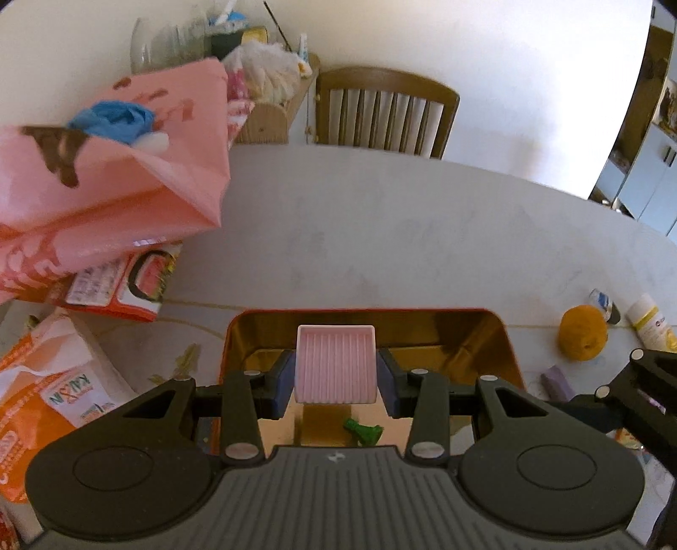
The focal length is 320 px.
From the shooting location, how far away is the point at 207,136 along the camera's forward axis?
0.221 meters

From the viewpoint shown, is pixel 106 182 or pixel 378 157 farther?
pixel 378 157

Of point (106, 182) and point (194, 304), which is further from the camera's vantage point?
point (194, 304)

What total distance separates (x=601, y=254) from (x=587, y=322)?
243mm

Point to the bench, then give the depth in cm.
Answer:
(423, 237), 34.0 cm

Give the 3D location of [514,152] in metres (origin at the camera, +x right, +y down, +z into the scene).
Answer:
(0.707, -0.511, 1.031)

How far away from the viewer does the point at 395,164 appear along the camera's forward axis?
44.1 centimetres

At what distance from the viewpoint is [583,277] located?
322 mm

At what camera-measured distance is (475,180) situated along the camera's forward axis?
1.436 feet

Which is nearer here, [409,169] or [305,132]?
[409,169]

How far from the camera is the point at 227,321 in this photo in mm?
256

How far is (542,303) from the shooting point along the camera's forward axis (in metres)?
0.290

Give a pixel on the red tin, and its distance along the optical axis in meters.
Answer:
(505,339), 0.188 meters

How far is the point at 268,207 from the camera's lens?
35.7 cm

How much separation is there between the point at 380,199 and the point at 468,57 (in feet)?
2.776

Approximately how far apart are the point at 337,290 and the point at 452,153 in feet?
3.382

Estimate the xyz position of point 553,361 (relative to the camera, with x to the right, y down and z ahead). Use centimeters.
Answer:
(20.8, 7.6, 24.4)

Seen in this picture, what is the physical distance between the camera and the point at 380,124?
3.137ft

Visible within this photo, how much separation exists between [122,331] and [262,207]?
207 millimetres
